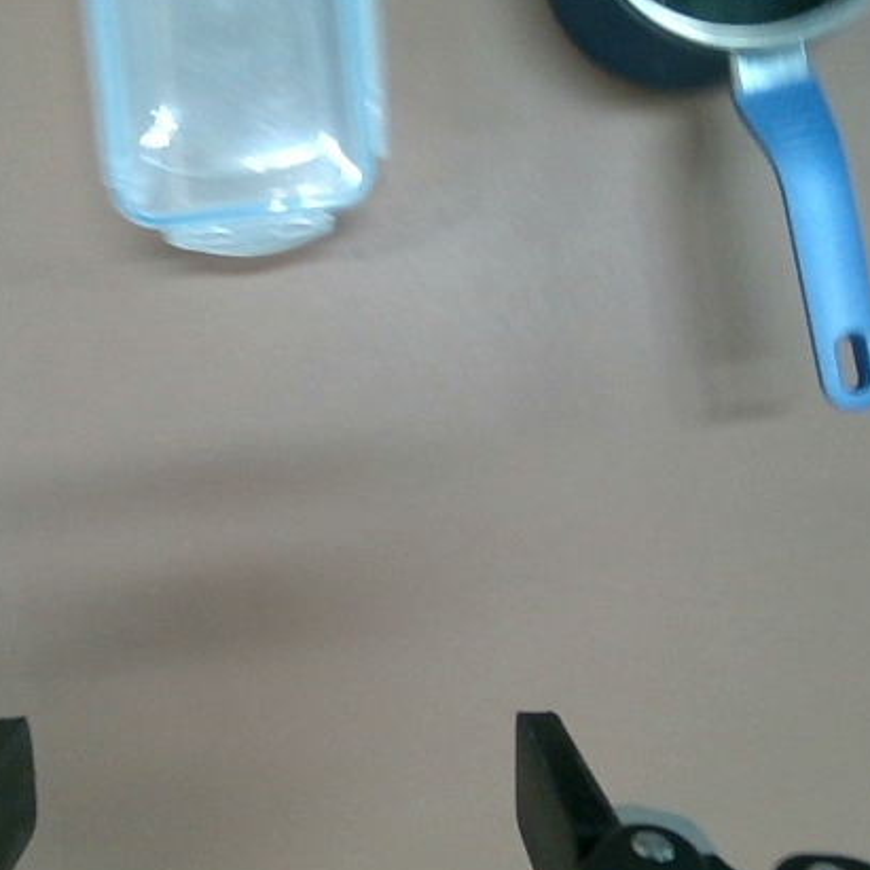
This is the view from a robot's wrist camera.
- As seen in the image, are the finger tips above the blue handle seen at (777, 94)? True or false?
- False.
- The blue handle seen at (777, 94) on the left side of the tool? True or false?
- False.
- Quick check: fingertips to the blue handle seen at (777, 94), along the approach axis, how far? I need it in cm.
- 24.5 centimeters.
